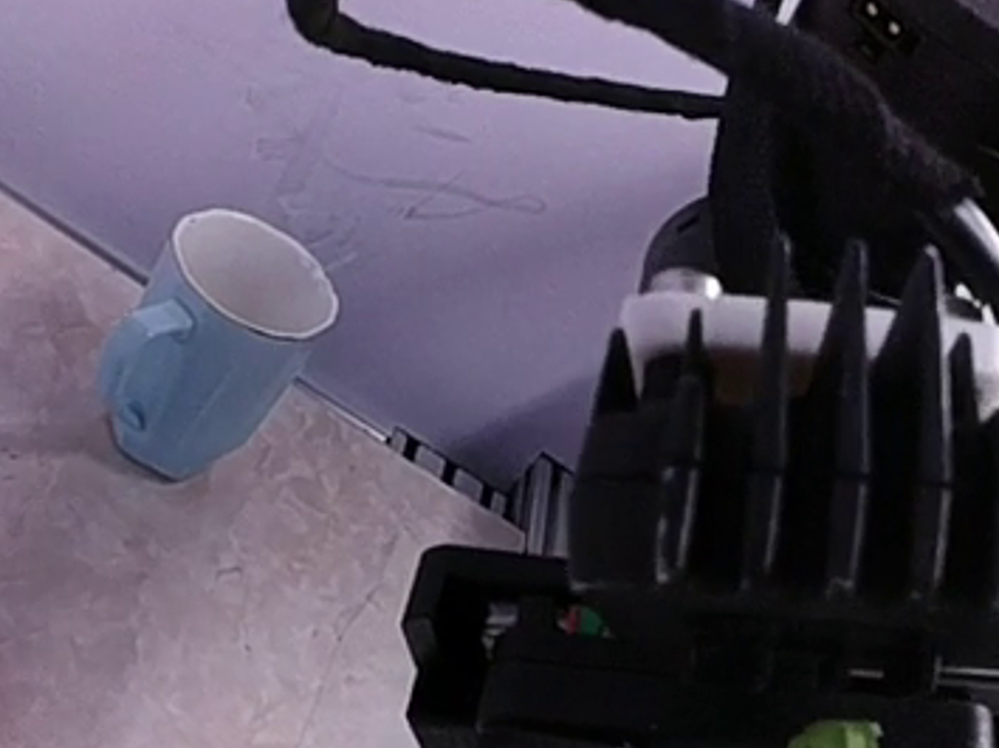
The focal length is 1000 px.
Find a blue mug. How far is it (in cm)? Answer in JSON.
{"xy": [215, 340], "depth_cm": 39.2}
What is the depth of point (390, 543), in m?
0.533
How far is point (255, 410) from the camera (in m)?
0.435
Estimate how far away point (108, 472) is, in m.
0.433
